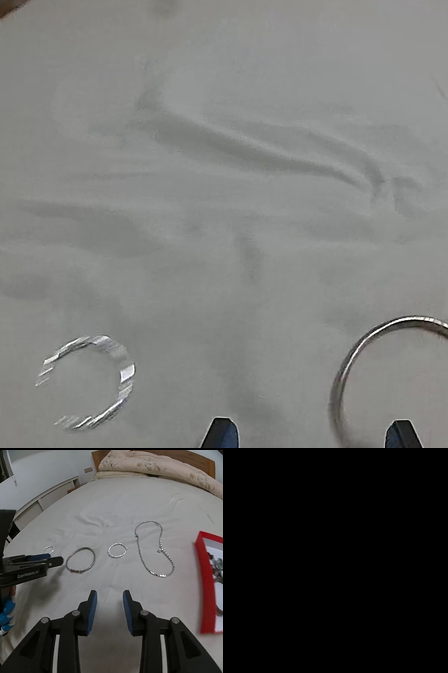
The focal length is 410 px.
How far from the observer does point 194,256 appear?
0.619ft

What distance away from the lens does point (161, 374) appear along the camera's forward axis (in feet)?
0.490

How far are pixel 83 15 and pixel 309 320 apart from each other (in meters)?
0.634

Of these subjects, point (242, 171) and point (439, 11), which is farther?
point (439, 11)

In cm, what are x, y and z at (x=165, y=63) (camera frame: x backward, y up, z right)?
(-36.2, 15.0, -5.9)

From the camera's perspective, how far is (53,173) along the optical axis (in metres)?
0.255

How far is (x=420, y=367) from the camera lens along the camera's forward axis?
0.138 m

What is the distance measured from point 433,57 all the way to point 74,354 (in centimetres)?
40.2

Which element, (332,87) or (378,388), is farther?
(332,87)

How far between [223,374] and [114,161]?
6.24 inches

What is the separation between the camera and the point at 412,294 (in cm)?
16.2

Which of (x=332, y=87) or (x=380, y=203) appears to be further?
(x=332, y=87)

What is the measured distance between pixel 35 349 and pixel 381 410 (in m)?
0.147

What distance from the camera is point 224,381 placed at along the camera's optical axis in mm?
144

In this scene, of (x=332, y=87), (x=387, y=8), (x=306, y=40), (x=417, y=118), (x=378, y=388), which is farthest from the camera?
(x=387, y=8)

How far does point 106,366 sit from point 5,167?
0.643 ft

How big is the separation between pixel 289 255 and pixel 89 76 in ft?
0.965

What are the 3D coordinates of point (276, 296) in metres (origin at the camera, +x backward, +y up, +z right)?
(-0.168, -0.030, 0.022)

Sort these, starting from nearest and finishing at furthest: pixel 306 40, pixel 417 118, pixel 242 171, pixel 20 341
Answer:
pixel 20 341, pixel 242 171, pixel 417 118, pixel 306 40

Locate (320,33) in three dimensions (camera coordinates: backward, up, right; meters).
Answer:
(-0.399, 0.207, 0.089)

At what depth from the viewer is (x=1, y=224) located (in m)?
0.229

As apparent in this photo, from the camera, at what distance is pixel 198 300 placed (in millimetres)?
171

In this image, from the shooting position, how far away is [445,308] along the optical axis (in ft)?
0.510
